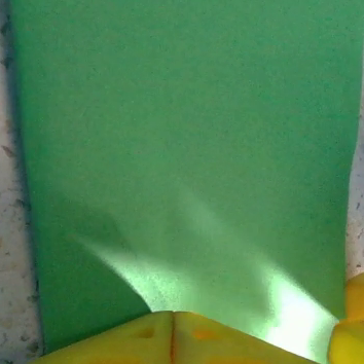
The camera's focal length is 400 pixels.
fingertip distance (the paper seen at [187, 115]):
50mm
